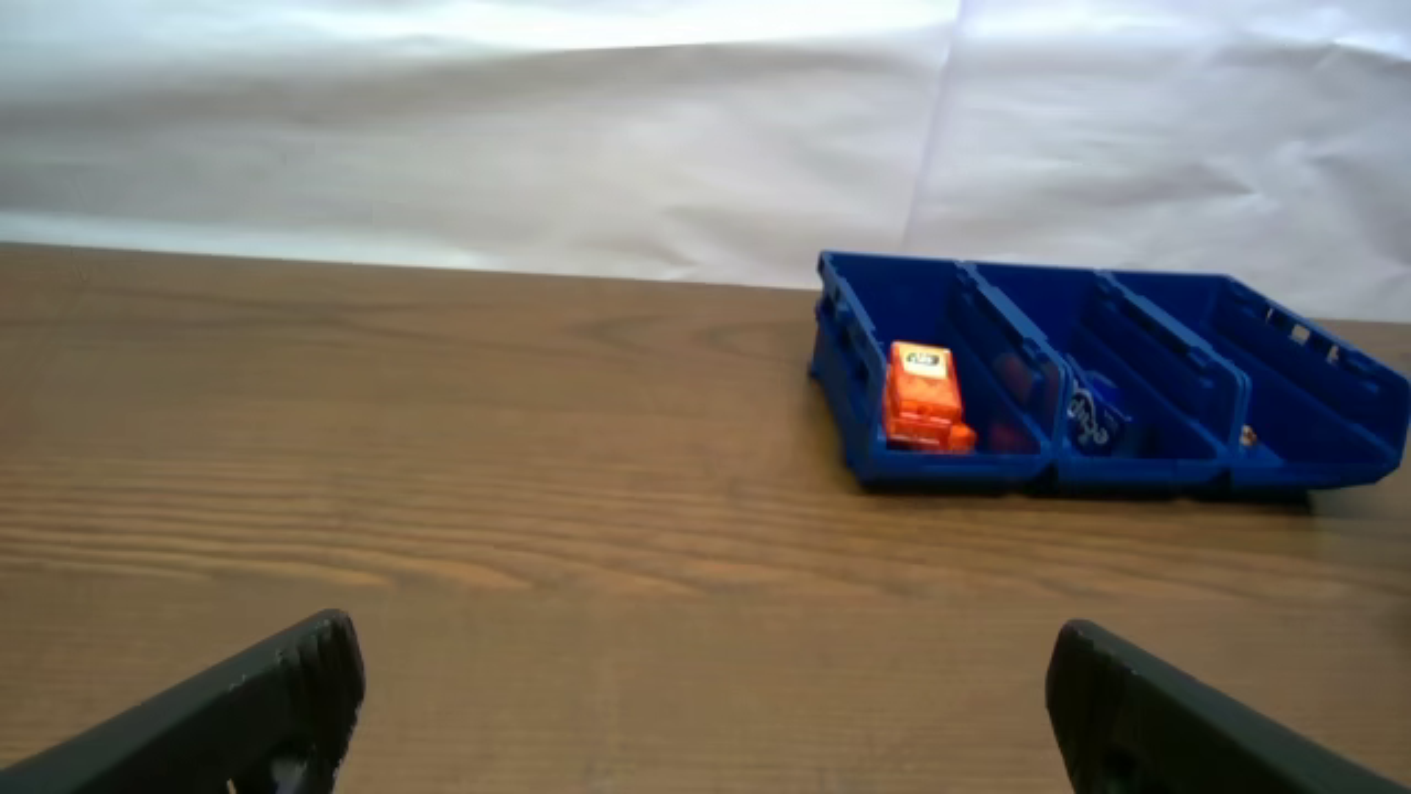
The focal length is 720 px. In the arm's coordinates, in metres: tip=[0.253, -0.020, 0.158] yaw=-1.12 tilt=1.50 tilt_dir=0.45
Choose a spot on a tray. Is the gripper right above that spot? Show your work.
Tray: at (849, 409)
Spot straight below the gripper: below the picture
Offset right in the picture ≈ 0.084 m
Offset up in the picture ≈ 0.285 m
Picture right, in the arm's axes = (cos(yaw), sin(yaw)) = (cos(-1.12), sin(-1.12)) = (0.436, -0.900)
Picture up, in the arm's axes = (-sin(yaw), cos(yaw)) = (0.900, 0.436)
Move = offset right * picture right + offset up * picture up = 0.084 * (0.436, -0.900) + 0.285 * (0.900, 0.436) = (0.293, 0.049) m
New position = tip + move = (0.253, -0.020) + (0.293, 0.049) = (0.546, 0.029) m
Length of the move = sqrt(0.293^2 + 0.049^2) = 0.297 m
Lined up (within 0.02 m)? 0.297 >= 0.02, so no
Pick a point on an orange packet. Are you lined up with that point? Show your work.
Orange packet: at (922, 395)
Spot straight below the gripper: below the picture
Offset right in the picture ≈ 0.124 m
Offset up in the picture ≈ 0.292 m
Picture right, in the arm's axes = (cos(yaw), sin(yaw)) = (cos(-1.12), sin(-1.12)) = (0.436, -0.900)
Picture up, in the arm's axes = (-sin(yaw), cos(yaw)) = (0.900, 0.436)
Move = offset right * picture right + offset up * picture up = 0.124 * (0.436, -0.900) + 0.292 * (0.900, 0.436) = (0.317, 0.016) m
New position = tip + move = (0.253, -0.020) + (0.317, 0.016) = (0.570, -0.004) m
Length of the move = sqrt(0.317^2 + 0.016^2) = 0.317 m
Lined up (within 0.02 m)? 0.317 >= 0.02, so no
